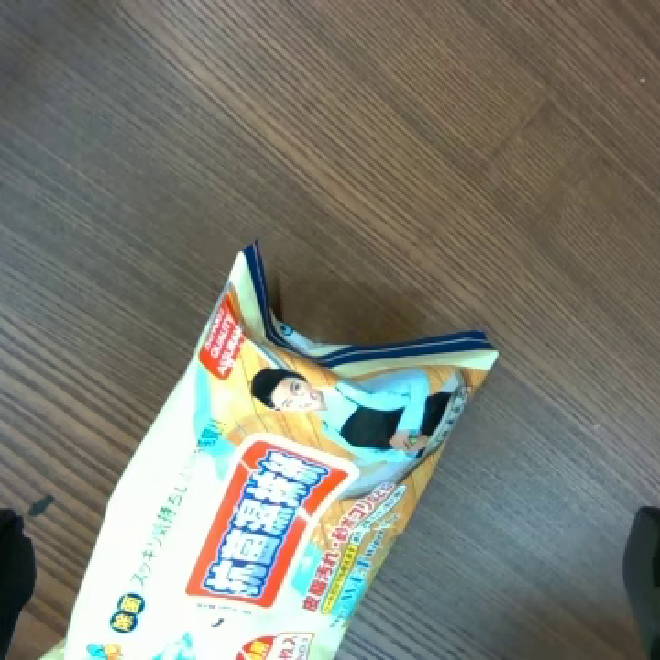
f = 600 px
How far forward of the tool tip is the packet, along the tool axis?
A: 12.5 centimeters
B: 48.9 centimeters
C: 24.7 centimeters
A
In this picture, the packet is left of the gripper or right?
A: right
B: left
B
